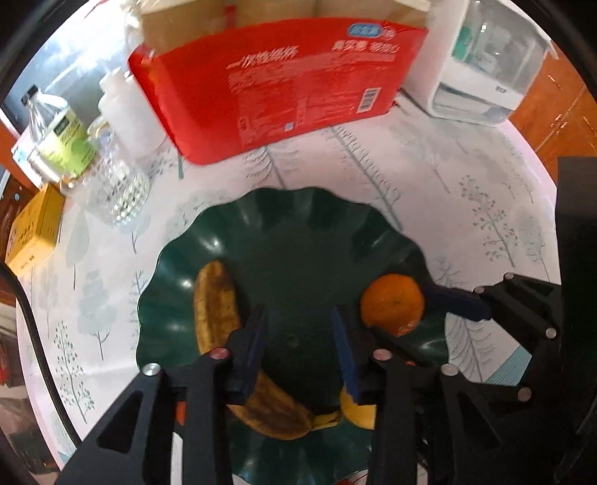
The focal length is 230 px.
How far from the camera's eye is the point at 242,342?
0.273 ft

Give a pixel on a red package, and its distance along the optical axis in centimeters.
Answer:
(283, 86), 15.7 centimeters

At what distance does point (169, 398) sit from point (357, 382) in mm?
65

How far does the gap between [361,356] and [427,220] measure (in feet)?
0.589

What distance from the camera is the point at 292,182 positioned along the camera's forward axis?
8.51 inches

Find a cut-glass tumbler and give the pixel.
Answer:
(115, 186)

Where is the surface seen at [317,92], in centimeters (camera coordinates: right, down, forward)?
(1.9, -15.3, 17.9)

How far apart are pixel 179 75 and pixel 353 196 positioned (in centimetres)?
18.3

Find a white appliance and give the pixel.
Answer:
[492, 63]

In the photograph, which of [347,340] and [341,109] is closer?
[347,340]

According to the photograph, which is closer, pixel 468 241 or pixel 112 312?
pixel 112 312

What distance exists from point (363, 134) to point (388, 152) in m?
0.038

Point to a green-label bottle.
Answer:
(59, 131)

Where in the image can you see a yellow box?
(34,231)

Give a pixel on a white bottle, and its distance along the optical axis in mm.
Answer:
(127,108), 166 mm

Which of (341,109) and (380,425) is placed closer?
(380,425)

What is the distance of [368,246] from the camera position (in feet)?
0.583

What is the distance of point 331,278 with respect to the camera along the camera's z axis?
176 mm

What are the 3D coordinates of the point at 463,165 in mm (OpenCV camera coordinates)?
(222, -117, 231)

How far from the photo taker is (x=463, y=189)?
218 millimetres

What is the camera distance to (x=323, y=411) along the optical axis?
14.3 centimetres

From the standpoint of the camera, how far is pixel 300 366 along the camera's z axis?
15.5cm

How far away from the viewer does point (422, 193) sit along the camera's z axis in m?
0.214
